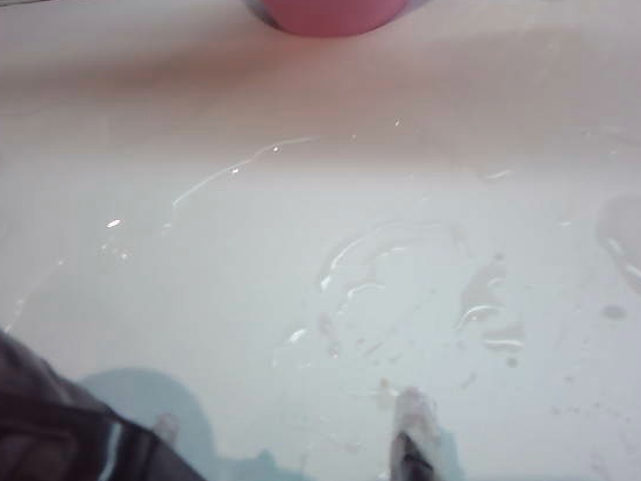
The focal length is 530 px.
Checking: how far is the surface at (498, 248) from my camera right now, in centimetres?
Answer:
~17.5 cm
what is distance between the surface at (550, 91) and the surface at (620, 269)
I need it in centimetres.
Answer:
~9.1 cm
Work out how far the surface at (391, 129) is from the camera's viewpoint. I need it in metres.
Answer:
~0.227 m
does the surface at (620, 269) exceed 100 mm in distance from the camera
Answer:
yes
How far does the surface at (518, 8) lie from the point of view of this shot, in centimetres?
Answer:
~26.2 cm
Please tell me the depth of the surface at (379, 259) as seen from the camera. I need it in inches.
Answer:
~7.3 in
